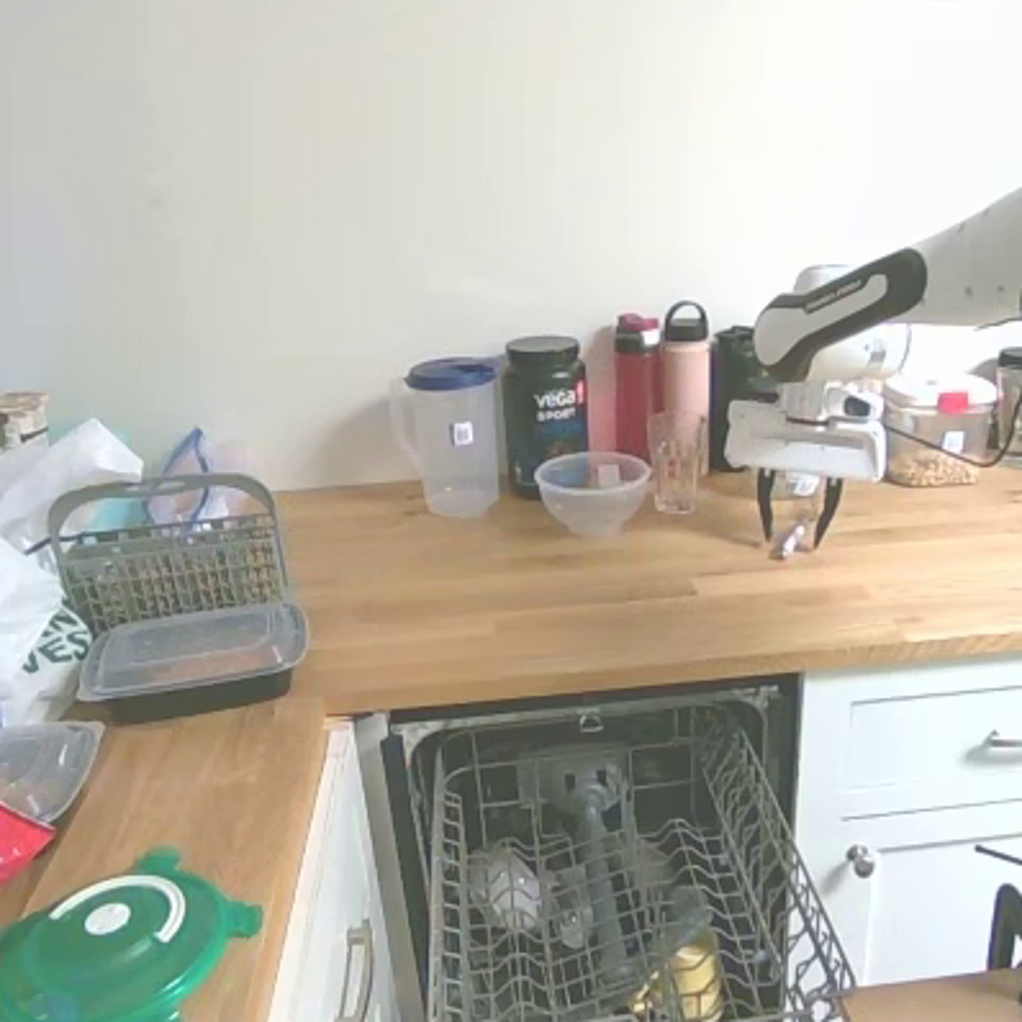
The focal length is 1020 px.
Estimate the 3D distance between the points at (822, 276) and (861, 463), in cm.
23.3
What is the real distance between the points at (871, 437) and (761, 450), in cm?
13.6
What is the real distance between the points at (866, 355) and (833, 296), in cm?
11.4
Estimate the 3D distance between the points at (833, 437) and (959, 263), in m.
0.35
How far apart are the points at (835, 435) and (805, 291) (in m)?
0.18
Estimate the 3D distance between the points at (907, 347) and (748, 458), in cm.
24.7
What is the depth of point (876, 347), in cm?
113.4
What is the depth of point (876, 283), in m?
1.00
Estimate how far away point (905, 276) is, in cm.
97.0
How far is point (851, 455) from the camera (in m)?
1.26
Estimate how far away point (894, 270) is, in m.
0.98
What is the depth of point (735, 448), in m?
1.32
